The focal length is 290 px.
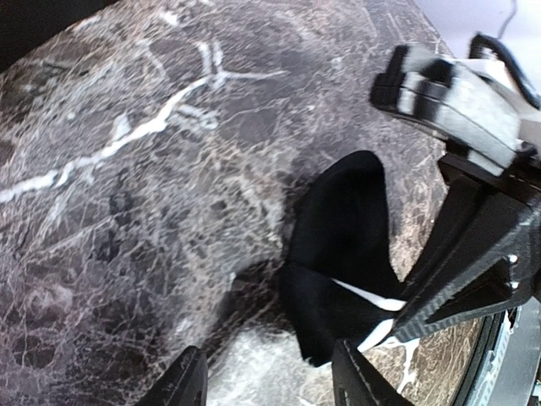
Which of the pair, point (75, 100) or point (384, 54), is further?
point (384, 54)

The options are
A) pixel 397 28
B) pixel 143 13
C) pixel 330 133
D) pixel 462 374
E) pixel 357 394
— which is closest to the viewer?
pixel 357 394

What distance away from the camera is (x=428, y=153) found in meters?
0.227

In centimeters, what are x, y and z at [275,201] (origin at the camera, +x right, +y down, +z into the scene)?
(0.6, -0.1, 14.4)

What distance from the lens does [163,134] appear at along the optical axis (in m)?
0.124

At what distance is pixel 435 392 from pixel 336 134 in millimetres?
232

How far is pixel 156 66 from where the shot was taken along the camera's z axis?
128 mm

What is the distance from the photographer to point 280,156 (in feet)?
0.495

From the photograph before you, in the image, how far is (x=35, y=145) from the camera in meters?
0.096

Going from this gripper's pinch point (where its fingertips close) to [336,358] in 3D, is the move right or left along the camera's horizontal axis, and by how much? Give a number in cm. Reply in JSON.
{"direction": "right", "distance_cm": 2.1}

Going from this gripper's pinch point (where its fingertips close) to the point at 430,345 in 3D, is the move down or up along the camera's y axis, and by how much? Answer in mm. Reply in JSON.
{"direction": "down", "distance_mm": 59}

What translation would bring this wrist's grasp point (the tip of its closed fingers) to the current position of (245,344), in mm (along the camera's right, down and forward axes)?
(-11, 11, 31)

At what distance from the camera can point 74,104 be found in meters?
0.106

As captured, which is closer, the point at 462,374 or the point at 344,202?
the point at 344,202

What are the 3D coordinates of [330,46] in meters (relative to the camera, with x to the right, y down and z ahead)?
(0.051, -0.118, 0.193)

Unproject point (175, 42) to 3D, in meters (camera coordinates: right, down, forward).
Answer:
(-0.047, -0.087, 0.135)

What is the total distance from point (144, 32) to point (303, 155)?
0.365 feet

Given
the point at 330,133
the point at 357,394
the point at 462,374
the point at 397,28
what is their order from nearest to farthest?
the point at 357,394 < the point at 330,133 < the point at 462,374 < the point at 397,28

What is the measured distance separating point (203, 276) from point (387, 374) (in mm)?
143

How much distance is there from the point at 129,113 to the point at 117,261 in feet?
0.215

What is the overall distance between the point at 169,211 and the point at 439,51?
1.342 ft

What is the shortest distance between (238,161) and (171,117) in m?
0.039

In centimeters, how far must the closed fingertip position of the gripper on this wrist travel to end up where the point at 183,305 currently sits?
4.4

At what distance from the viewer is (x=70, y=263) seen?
96mm

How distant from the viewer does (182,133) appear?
0.129 metres

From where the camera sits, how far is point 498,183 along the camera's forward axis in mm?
97
